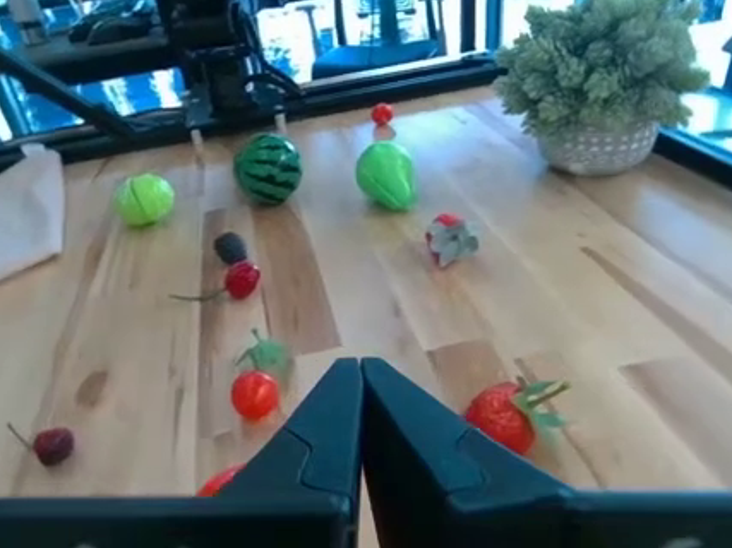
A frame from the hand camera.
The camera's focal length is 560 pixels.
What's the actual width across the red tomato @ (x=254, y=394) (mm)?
24 millimeters.
